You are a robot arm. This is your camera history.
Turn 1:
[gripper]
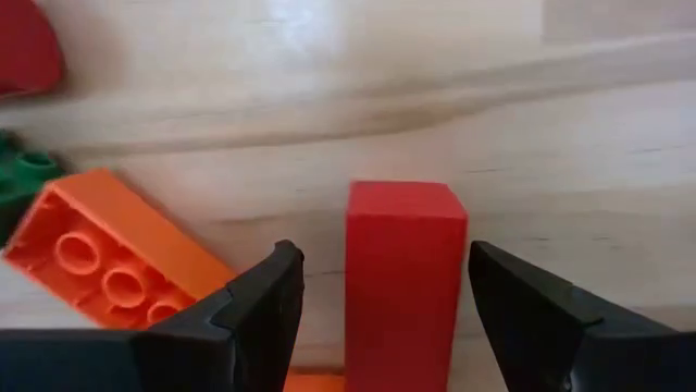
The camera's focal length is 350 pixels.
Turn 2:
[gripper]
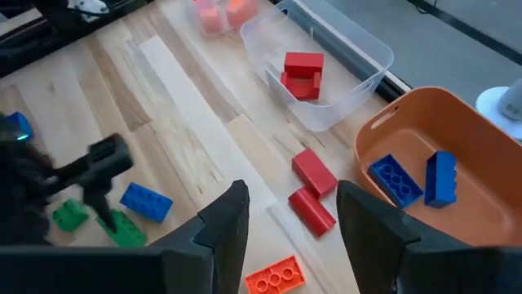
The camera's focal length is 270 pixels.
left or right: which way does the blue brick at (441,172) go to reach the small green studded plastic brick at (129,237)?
Left
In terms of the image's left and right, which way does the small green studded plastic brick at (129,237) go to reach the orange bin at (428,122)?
Right
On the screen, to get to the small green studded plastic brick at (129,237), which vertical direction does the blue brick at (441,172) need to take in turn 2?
Down
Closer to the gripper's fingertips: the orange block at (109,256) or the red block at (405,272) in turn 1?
The red block
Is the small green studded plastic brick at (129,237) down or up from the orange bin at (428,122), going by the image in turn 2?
Down
